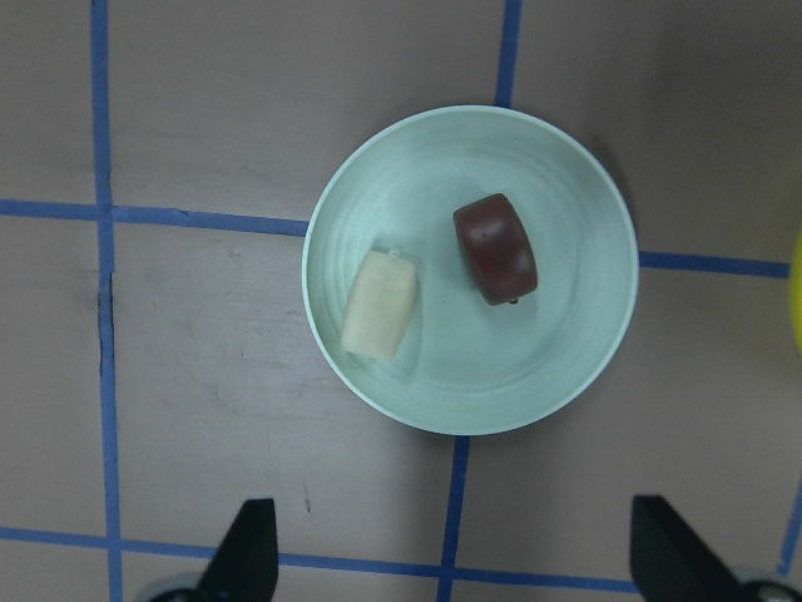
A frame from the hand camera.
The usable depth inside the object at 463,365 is 22 millimeters.
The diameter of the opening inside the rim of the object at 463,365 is 190 millimeters.
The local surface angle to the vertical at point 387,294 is 64 deg.
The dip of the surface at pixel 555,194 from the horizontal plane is 9 deg.
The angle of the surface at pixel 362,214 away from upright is 71 deg.
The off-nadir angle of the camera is 13 deg.
